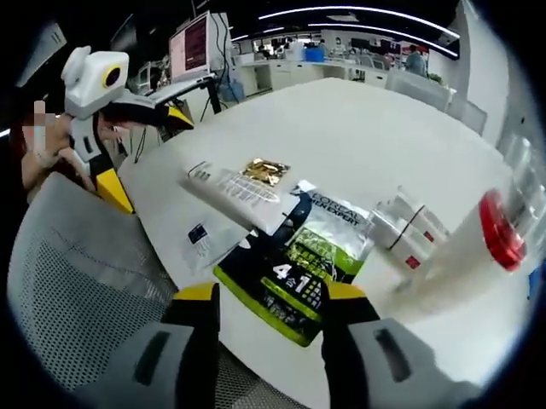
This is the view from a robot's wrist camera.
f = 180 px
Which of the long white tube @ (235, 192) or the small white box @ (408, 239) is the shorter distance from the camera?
small white box
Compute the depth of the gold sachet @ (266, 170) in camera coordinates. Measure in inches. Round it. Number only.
10
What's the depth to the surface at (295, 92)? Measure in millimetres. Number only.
590
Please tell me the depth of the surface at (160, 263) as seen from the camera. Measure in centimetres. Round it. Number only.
18
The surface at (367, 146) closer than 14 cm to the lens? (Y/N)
N
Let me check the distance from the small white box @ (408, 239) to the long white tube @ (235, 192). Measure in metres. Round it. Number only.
0.19
